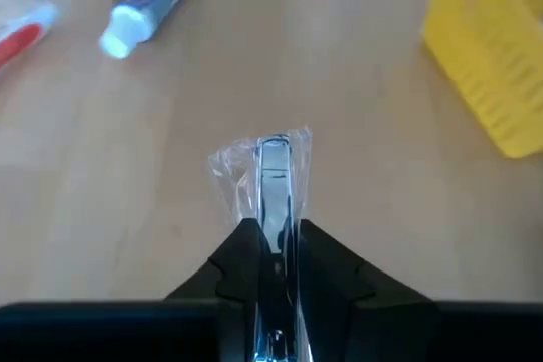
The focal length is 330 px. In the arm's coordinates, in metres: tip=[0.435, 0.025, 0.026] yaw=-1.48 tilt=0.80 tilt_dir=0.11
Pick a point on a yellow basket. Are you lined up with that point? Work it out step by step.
Yellow basket: at (500, 54)
Where the gripper would land if lowered vertically: (272, 259)
Error right in the picture ~ 0.102 m
Error up in the picture ~ 0.082 m
Picture right, in the arm's axes = (cos(yaw), sin(yaw)) = (cos(-1.48), sin(-1.48)) = (0.091, -0.996)
Picture up, in the arm's axes = (-sin(yaw), cos(yaw)) = (0.996, 0.091)
Move = error right * picture right + error up * picture up = 0.102 * (0.091, -0.996) + 0.082 * (0.996, 0.091) = (0.091, -0.094) m
Target = tip + move = (0.435, 0.025) + (0.091, -0.094) = (0.526, -0.069) m
Length of the move = sqrt(0.091**2 + (-0.094)**2) = 0.131 m
Lined up (within 0.02 m)? 0.131 >= 0.02, so no
